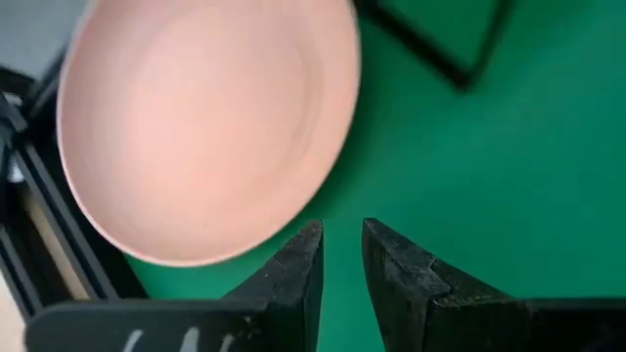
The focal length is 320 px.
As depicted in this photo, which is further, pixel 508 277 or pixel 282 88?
pixel 282 88

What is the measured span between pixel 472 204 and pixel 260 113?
12.9 cm

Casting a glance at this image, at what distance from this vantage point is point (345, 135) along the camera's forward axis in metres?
0.164

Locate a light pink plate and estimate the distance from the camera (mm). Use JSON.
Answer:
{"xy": [201, 123], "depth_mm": 208}

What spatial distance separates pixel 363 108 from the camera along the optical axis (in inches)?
7.03

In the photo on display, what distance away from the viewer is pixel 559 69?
0.151 meters

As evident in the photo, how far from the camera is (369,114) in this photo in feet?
0.581

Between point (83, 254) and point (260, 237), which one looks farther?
point (83, 254)

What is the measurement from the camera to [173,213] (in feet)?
0.667

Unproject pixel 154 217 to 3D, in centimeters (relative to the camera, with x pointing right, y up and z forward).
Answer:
(-10.5, -2.5, 20.4)

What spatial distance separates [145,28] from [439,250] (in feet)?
0.802

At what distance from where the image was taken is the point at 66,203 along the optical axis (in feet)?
0.726

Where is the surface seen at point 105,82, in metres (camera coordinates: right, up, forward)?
(-0.152, 0.069, 0.226)

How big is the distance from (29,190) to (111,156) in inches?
3.28

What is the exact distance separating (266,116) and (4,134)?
208 millimetres

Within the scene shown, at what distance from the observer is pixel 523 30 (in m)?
0.158

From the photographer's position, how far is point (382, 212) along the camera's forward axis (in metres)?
0.168

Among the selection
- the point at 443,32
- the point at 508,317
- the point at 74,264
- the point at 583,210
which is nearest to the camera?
the point at 508,317
